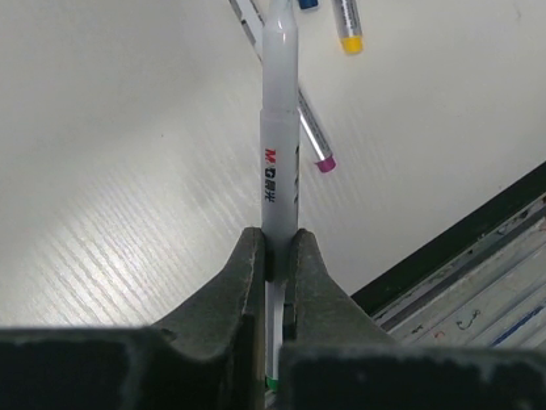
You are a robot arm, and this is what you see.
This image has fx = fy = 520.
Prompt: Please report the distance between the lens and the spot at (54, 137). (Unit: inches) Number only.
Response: 8.5

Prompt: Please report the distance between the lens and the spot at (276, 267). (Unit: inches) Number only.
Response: 4.4

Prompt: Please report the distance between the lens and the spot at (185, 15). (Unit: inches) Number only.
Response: 8.6

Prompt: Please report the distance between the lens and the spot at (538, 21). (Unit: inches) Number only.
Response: 11.1

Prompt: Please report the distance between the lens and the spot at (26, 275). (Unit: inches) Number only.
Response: 8.9

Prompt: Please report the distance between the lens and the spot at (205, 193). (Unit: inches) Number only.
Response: 9.6

